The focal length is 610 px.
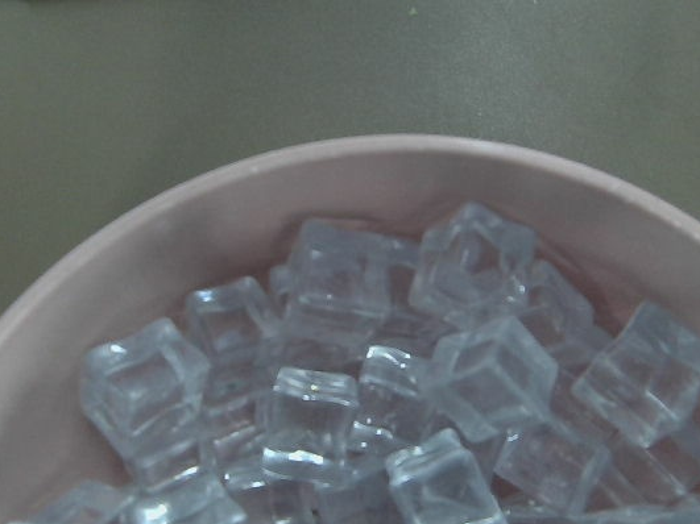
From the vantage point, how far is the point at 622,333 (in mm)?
144

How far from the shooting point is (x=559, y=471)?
0.15 metres

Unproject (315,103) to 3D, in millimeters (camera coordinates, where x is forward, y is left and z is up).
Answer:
(228, 13, 59)

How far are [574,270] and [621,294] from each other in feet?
0.04

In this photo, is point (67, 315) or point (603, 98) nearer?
point (67, 315)

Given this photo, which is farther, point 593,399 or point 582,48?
point 582,48

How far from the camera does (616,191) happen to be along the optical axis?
127 mm

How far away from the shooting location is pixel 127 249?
0.408 feet

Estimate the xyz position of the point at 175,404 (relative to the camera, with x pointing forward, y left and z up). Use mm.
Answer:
(153, 44, -36)

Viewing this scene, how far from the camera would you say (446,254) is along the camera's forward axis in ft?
0.49

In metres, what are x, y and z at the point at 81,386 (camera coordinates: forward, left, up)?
(0.146, 0.065, -0.030)

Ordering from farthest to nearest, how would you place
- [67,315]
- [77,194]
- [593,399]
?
[77,194]
[593,399]
[67,315]

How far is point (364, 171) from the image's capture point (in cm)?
12.9

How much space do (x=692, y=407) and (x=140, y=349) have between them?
0.443 feet

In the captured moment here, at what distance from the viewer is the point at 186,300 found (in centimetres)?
15.5

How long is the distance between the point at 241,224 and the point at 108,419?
2.32 inches

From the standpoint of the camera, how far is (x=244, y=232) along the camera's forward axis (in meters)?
0.14

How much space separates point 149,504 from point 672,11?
0.810 feet

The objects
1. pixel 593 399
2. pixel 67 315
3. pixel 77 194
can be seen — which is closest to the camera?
pixel 67 315

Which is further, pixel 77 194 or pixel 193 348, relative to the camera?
pixel 77 194

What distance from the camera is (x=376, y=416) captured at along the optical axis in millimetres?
158

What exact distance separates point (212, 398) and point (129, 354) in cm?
2.4

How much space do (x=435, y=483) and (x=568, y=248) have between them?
2.70 inches
